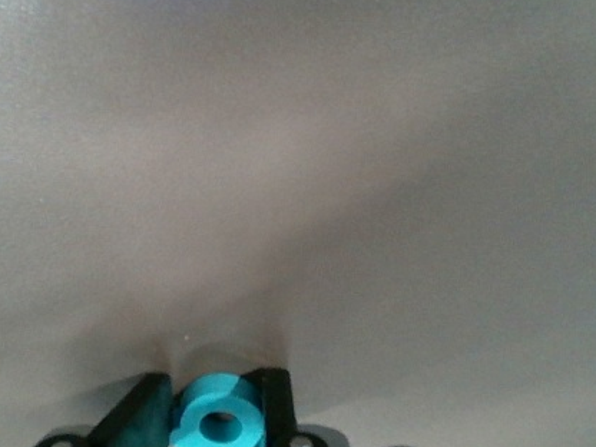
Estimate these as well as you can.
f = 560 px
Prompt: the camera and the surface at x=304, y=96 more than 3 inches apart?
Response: Yes.

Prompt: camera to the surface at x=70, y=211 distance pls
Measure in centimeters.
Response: 13.1 centimeters.

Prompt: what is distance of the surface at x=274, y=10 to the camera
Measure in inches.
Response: 4.8 inches.

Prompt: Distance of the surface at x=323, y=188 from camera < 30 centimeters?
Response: Yes.

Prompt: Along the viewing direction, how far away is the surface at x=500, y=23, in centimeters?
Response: 13.2 centimeters.

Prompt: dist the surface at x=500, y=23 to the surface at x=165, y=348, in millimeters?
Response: 118 millimeters.

